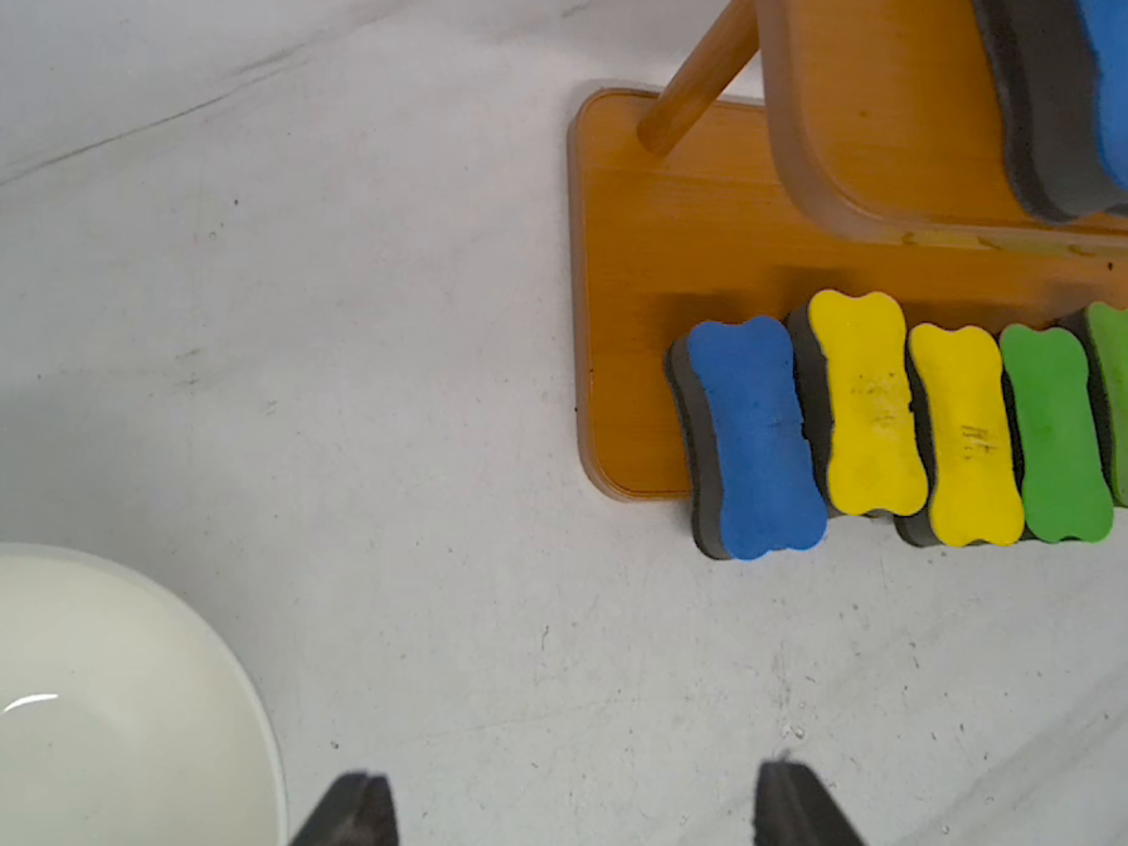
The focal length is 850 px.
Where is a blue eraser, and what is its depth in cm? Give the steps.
Pixel: (757, 502)
Opposite edges: (687, 447), (804, 428)
Span in pixels = sqrt((804 - 687)**2 + (447 - 428)**2) = 119 px
Actual span ~ 3.7 cm
Distance = focal length * actual span / span in pixels = 850 * 3.7 / 119 = 26.4 cm
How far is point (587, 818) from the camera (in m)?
0.253
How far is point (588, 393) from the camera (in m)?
0.276
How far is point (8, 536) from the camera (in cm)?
22.6
